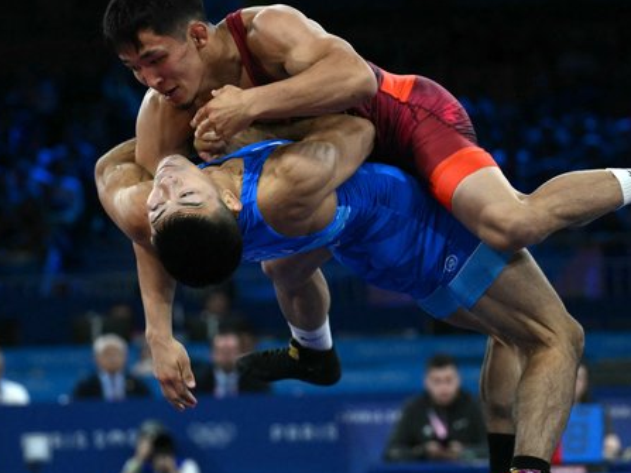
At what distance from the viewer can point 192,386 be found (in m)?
7.22

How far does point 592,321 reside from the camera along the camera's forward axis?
2024cm

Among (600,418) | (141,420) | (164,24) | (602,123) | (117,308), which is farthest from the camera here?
(602,123)

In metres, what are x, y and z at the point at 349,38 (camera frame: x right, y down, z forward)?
(0.40, -2.31, 32.17)

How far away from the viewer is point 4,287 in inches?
883

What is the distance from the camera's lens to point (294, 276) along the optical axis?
848 cm

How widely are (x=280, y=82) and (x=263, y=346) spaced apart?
449 inches

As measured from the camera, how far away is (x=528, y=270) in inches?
298

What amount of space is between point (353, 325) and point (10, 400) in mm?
5054

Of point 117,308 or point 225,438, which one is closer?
point 225,438

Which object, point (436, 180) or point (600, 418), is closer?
point (436, 180)

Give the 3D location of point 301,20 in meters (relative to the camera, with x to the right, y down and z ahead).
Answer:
(-0.04, -0.59, 7.46)

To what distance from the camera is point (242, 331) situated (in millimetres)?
18956

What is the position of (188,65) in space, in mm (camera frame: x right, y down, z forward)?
(-338, -454, 7303)

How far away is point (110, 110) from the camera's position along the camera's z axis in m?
29.9

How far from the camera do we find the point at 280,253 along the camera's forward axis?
24.0ft

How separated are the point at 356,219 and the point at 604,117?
21624mm

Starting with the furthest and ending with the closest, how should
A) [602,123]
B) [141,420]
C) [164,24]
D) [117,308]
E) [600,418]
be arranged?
[602,123]
[117,308]
[141,420]
[600,418]
[164,24]

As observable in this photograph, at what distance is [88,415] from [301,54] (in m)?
8.04

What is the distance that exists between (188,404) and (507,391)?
1376 mm

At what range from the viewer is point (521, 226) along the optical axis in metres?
7.19

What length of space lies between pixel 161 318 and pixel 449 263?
0.83 metres

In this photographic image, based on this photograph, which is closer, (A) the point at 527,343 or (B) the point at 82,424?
(A) the point at 527,343
